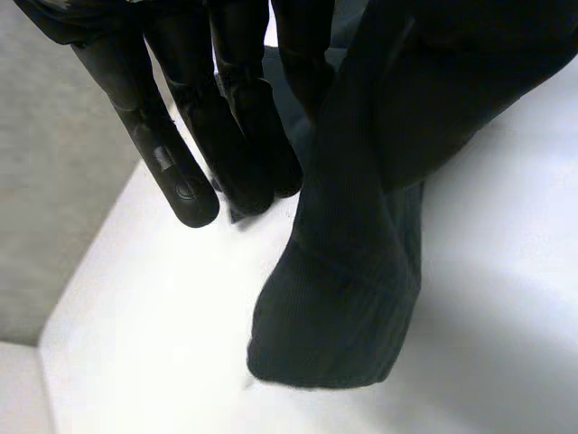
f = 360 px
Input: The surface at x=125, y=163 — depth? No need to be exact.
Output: 0.74 metres.
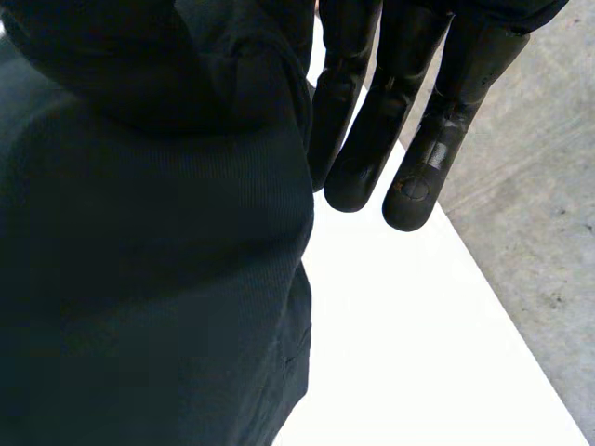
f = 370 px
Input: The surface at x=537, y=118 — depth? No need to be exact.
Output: 0.58 metres.
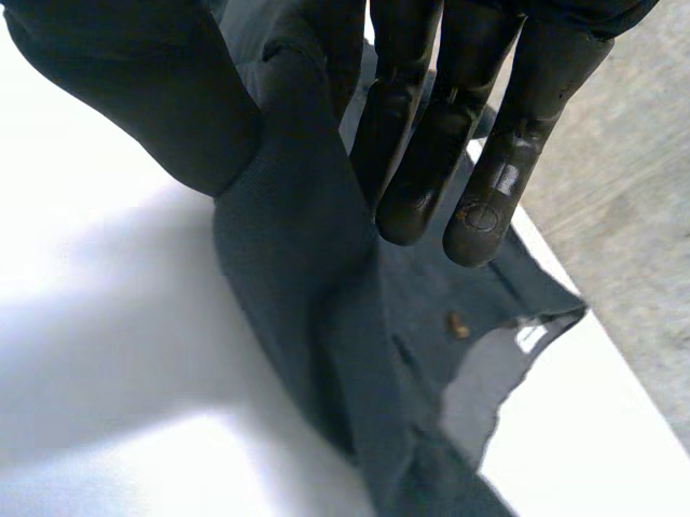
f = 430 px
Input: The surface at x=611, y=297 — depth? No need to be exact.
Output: 0.60 metres.
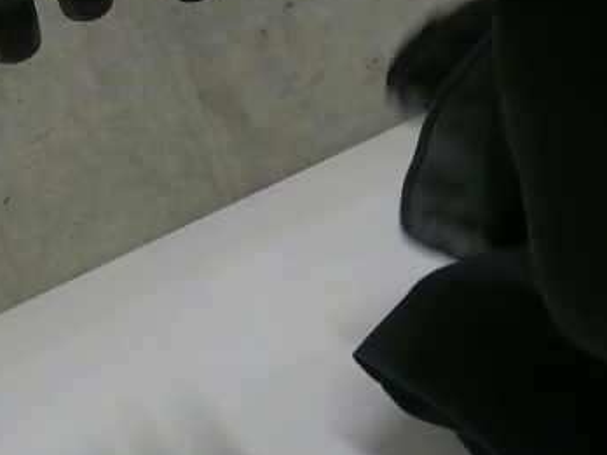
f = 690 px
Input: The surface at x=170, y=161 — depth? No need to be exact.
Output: 0.70 metres.
